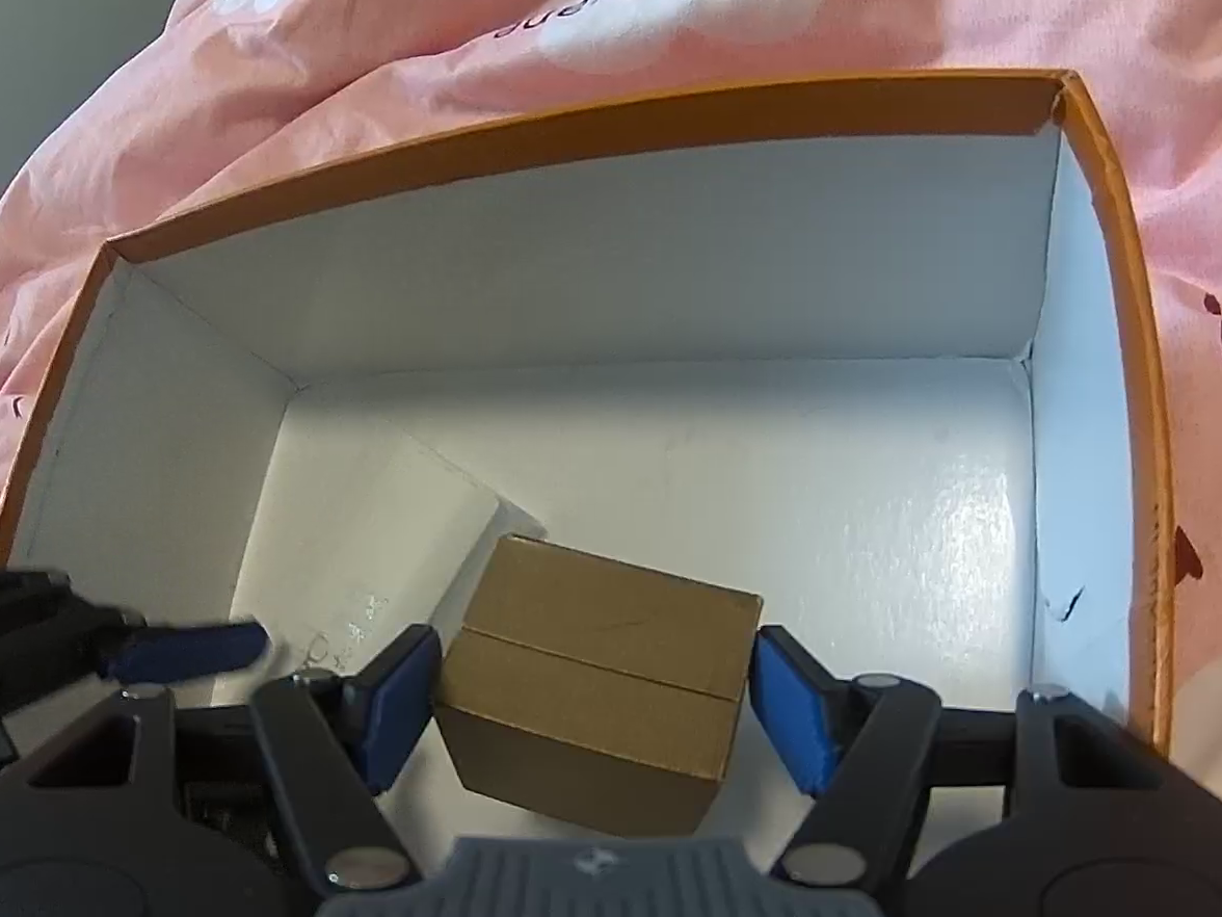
**Work out how far the brown carton at (590, 688) is from the camera's viewpoint. I need it in cm. Leave out the unit.**
12.5

**Estimate the brown carton at (590, 688)'s real width, not how big it looks in the image. I need it in cm. Leave out the unit.**
5.0

